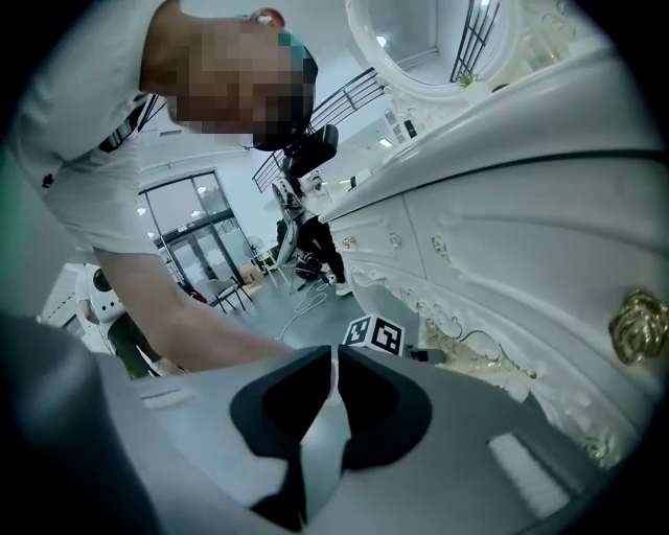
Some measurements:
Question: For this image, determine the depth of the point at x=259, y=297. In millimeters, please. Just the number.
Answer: 2793

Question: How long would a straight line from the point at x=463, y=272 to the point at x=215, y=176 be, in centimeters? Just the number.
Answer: 680.5

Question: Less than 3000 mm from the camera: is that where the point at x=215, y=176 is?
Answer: no

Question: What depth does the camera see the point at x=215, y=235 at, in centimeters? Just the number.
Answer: 439.6

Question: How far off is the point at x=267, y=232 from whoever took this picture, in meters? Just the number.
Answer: 5.482

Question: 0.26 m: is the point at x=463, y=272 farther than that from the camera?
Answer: no

